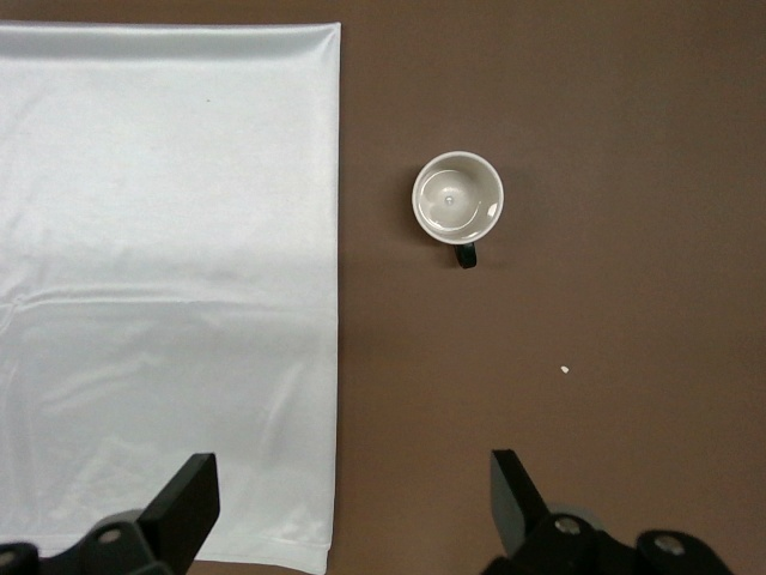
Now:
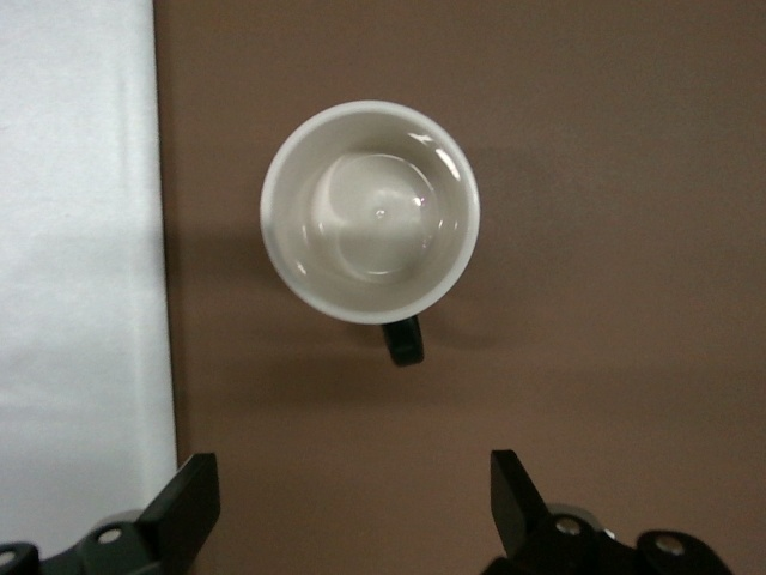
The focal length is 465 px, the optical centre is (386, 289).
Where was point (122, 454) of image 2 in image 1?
[308, 329]
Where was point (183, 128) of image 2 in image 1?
[350, 156]
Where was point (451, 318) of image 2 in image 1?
[485, 252]
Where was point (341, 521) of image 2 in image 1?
[425, 364]
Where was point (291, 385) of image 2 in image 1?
[401, 289]
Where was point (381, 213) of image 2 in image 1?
[449, 199]
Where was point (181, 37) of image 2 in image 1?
[351, 111]
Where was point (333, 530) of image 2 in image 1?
[421, 369]
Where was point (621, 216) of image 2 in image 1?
[569, 200]
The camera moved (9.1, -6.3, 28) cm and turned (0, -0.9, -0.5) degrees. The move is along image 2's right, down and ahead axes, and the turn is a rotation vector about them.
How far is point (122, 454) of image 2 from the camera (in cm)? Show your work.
Same point in image 1: (308, 329)
Lens distortion: small
Corrected for the turn = (308, 329) rotated by (0, 0.9, 0.5) degrees = (315, 328)
Shift in x = 315 - 122 = 193 px
Pixels from centre = 315 - 386 = -71 px
Depth = (focal length * move right - pixels from centre * move ahead) / shift = (465 * 9.1 - (-71) * 28) / 193 = (4231.5 - (-1988)) / 193 = 6219.5 / 193 = 32.2 cm
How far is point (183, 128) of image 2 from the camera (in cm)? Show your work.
Same point in image 1: (350, 156)
Lens distortion: small
Corrected for the turn = (350, 156) rotated by (0, 0.9, 0.5) degrees = (358, 156)
Shift in x = 358 - 183 = 175 px
Pixels from centre = 358 - 386 = -28 px
Depth = (focal length * move right - pixels from centre * move ahead) / shift = (465 * 9.1 - (-28) * 28) / 175 = (4231.5 - (-784)) / 175 = 5015.5 / 175 = 28.7 cm
